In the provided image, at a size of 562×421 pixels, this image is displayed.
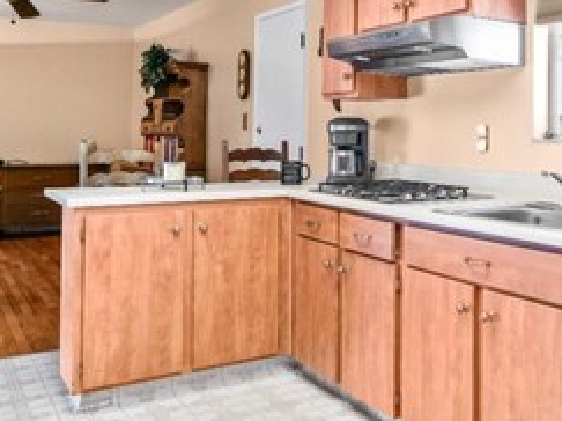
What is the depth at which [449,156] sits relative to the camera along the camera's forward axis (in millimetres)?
3388

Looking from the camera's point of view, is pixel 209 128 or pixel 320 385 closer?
pixel 320 385

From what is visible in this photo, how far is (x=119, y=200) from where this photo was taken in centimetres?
321

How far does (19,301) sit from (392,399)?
11.5 feet

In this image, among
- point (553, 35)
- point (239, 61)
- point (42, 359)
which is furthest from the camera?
point (239, 61)

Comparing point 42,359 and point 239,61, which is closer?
point 42,359

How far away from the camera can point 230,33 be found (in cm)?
616

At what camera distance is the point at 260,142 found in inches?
219

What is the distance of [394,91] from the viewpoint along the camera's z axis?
3.70 meters

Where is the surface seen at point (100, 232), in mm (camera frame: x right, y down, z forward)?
(-720, 77, 3230)

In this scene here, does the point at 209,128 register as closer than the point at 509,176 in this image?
No

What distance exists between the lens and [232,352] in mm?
3480

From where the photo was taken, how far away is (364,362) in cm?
291

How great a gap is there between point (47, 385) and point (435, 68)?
2.35m

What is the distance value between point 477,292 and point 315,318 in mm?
1154

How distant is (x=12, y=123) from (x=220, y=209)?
6.27 m

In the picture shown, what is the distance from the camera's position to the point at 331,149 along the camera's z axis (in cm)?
377

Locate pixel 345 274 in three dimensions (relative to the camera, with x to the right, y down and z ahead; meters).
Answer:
(0.29, 0.27, 3.01)

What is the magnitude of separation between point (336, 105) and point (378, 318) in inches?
66.7

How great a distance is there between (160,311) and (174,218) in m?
0.41

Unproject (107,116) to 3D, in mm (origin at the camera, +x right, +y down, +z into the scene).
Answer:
(-2038, -1193, 9252)

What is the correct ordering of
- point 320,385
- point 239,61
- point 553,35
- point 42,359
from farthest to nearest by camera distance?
point 239,61 > point 42,359 > point 320,385 > point 553,35

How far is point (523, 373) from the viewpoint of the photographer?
6.76 ft
